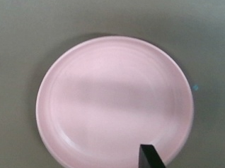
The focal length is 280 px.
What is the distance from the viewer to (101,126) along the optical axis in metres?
0.388

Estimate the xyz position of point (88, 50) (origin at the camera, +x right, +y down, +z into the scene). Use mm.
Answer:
(-30, -43, 346)

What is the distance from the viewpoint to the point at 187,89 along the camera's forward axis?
363 mm

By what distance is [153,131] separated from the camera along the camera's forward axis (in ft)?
1.295

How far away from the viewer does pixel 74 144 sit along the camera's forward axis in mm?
388

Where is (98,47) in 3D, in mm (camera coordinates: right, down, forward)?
(-18, -47, 345)

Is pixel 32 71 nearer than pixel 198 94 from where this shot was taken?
Yes

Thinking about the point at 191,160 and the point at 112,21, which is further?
the point at 191,160

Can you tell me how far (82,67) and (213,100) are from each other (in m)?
0.182

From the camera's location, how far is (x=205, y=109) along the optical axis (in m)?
0.394

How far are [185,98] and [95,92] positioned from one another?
0.116m

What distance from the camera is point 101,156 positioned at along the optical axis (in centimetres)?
39.8

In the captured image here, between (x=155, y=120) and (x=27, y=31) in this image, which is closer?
(x=27, y=31)

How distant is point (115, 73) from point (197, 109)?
12.4cm

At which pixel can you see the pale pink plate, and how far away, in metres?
(114, 108), 0.381 metres

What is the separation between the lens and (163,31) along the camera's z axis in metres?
0.355

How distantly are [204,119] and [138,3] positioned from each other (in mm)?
184

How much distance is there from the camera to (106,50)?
350 mm
